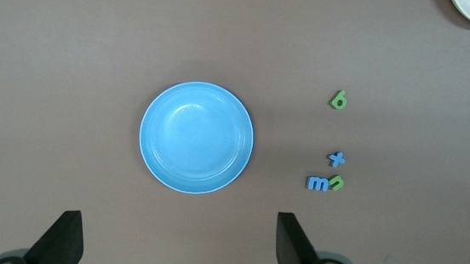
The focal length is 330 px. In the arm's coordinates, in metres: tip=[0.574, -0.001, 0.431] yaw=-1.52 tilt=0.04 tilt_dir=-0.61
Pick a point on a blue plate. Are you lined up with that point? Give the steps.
Blue plate: pixel (196, 137)
Where the gripper would land: (189, 127)
Offset right in the picture ≈ 0.012 m
Offset up in the picture ≈ -0.018 m
Picture right, in the arm's axes = (cos(yaw), sin(yaw)) = (cos(-1.52), sin(-1.52)) = (0.051, -0.999)
Picture up, in the arm's axes = (-sin(yaw), cos(yaw)) = (0.999, 0.051)
Move = offset right × picture right + offset up × picture up = 0.012 × (0.051, -0.999) + (-0.018) × (0.999, 0.051) = (-0.017, -0.013) m
Goal = tip + move = (0.574, -0.001) + (-0.017, -0.013) = (0.557, -0.014) m
Distance to move = √((-0.017)² + (-0.013)²) = 0.021 m
Lined up (within 0.02 m)? 0.021 ≥ 0.02, so no
